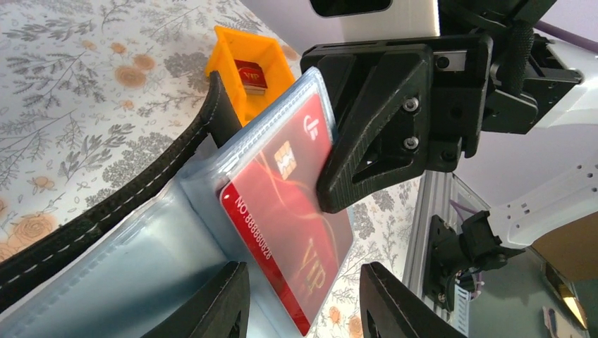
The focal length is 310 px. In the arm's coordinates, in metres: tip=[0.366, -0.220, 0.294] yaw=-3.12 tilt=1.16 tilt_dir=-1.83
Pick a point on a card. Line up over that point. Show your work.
Card: at (297, 239)
Going straight down, the gripper lands at: (284, 289)
Gap right in the picture ≈ 0.000 m
Gap up in the picture ≈ 0.016 m
Picture right, in the arm's axes = (cos(yaw), sin(yaw)) = (cos(-3.12), sin(-3.12)) = (-1.000, -0.022)
Picture up, in the arm's axes = (-sin(yaw), cos(yaw)) = (0.022, -1.000)
Move = gap right * picture right + gap up * picture up = 0.000 * (-1.000, -0.022) + 0.016 * (0.022, -1.000) = (0.000, -0.016) m
Goal = tip + move = (0.366, -0.220) + (0.000, -0.016) = (0.366, -0.236) m
Length of the move = sqrt(0.000^2 + (-0.016)^2) = 0.016 m
Lined up to begin with (within 0.02 m)? 0.016 < 0.02, so yes
